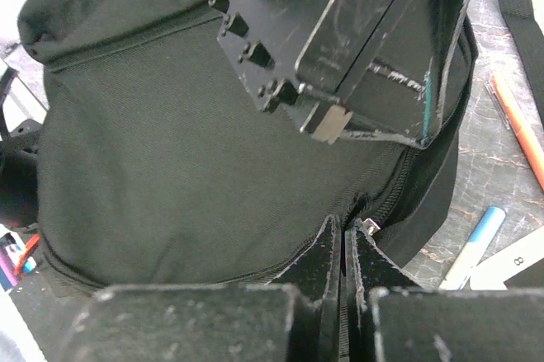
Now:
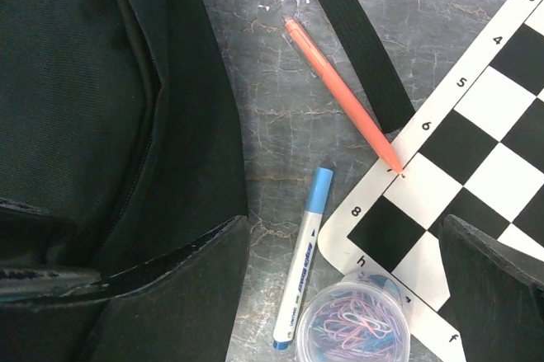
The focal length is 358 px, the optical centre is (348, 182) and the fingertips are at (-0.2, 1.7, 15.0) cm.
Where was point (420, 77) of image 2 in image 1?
out of view
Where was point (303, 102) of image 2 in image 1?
[489, 147]
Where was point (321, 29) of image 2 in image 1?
[523, 91]
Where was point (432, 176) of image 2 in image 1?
out of view
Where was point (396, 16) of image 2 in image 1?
out of view
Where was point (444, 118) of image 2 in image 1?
out of view
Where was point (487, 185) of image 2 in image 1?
out of view
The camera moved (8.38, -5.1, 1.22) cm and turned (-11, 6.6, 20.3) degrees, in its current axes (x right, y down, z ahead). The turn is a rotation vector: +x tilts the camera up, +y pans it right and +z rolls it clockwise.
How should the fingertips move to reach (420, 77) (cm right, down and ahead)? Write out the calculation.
In image 1: out of view, so can't triangulate
Depth by eye ≈ 24.3 cm
Right of the camera = (x − centre x) × depth / focal length = (420 − 348) × 24.3 / 358 = 4.9 cm
Down from the camera = (y − centre y) × depth / focal length = (77 − 182) × 24.3 / 358 = -7.1 cm
Offset = (right, down, depth) − fingertips = (4.9, -7.1, 24.3) − (-0.2, 1.7, 15.0) = (5.1, -8.8, 9.3) cm
Would the fingertips close on that exact spot? no
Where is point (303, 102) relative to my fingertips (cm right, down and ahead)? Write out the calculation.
In image 1: (489, 147)
Lens distortion: small
Corrected for the turn = (489, 147) rotated by (11, -6.6, -20.3) degrees = (417, 38)
Disparity in x = 417 − 303 = 114 px
Pixels from centre = 417 − 348 = 69 px
Depth = (focal length × move right − pixels from centre × move ahead) / disparity = (358 × 8.38 − 69 × 1.22) / 114 = (3000.04 − 84.18) / 114 = 2915.86 / 114 = 25.6 cm
Right of the camera = (x − centre x) × depth / focal length = (303 − 348) × 25.6 / 358 = -3.2 cm
Down from the camera = (y − centre y) × depth / focal length = (102 − 182) × 25.6 / 358 = -5.7 cm
Offset = (right, down, depth) − fingertips = (-3.2, -5.7, 25.6) − (-0.2, 1.7, 15.0) = (-3.0, -7.4, 10.6) cm
Would the fingertips close on that exact spot? no
